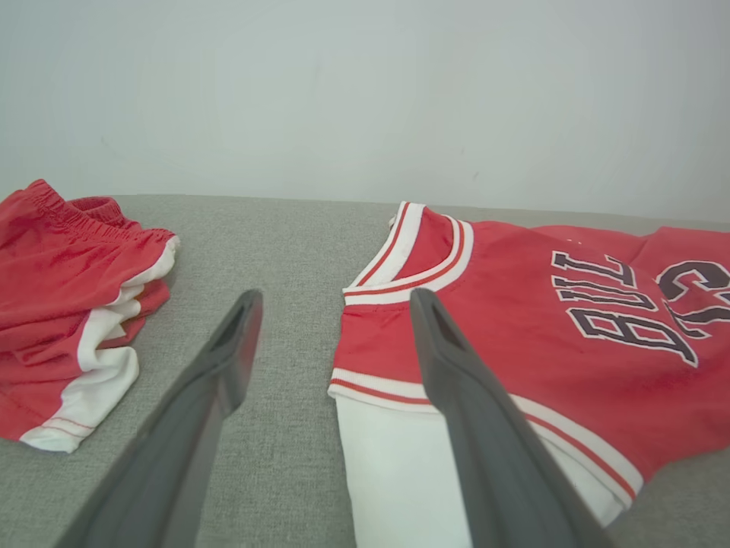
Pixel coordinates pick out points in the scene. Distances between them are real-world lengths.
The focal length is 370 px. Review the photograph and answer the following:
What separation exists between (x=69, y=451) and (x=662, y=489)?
11.59 inches

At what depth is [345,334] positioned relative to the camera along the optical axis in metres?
0.24

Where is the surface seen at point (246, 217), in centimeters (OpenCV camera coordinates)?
(-12.6, -6.0, 38.4)

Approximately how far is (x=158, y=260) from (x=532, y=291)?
26.4 cm

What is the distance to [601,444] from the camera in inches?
7.14

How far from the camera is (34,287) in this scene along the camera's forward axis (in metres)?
0.22

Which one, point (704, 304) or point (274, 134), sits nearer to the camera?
point (704, 304)

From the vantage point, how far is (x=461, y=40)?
539 mm

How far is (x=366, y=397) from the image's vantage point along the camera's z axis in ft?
0.66

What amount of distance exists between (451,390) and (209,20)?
59.5cm

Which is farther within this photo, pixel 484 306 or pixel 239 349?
pixel 484 306

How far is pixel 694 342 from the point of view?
0.23 m

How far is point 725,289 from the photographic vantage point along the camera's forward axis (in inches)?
10.48

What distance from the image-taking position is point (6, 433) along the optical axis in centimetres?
15.5

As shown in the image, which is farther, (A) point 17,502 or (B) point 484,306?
(B) point 484,306

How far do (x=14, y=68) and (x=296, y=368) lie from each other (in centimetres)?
63.5

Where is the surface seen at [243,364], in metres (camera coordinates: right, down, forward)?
(-0.029, 0.022, 0.084)
